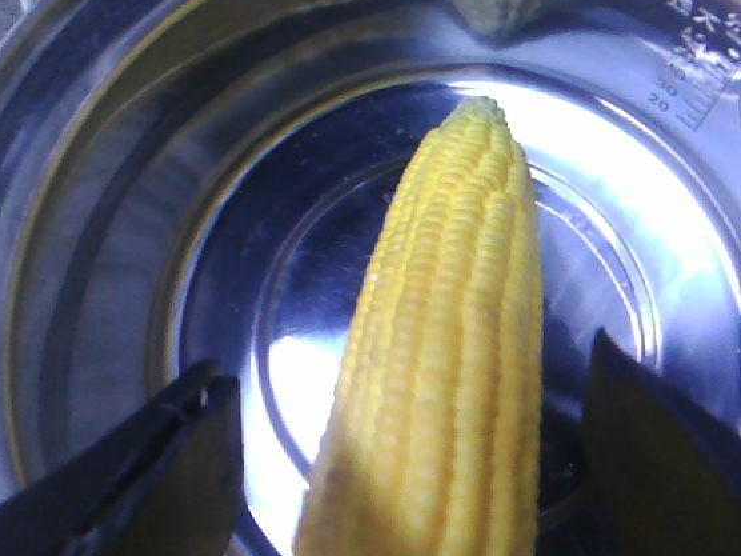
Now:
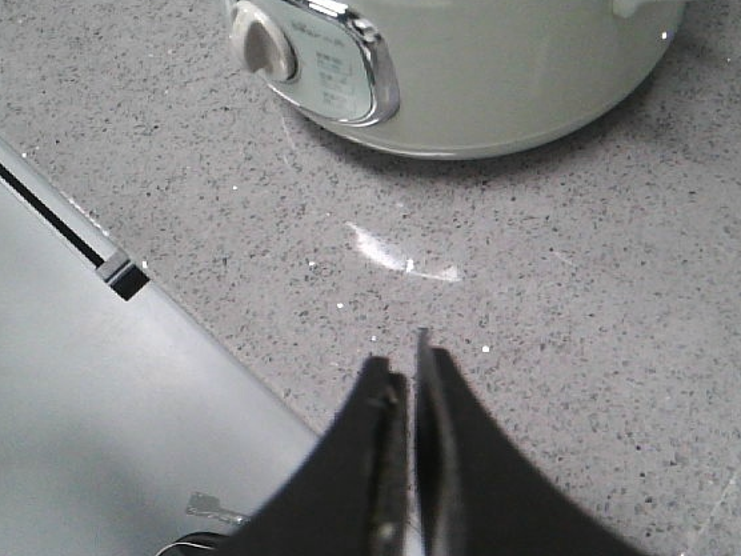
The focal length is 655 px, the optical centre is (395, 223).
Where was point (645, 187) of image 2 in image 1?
out of view
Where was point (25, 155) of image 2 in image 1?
out of view
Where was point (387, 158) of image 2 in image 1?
out of view
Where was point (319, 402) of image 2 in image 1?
out of view
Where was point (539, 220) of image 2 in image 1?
out of view
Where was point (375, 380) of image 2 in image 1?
on the gripper
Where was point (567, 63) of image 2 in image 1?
out of view
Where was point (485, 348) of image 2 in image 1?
out of view
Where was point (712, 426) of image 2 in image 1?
out of view
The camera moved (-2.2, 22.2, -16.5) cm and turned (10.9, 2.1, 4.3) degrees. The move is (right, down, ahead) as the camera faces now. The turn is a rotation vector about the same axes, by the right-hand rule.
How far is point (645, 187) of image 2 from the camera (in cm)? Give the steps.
In image 1: out of view, so can't triangulate
Estimated depth ≈ 33.9 cm
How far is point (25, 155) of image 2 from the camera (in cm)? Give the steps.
In image 1: out of view, so can't triangulate
Estimated depth ≈ 38.7 cm
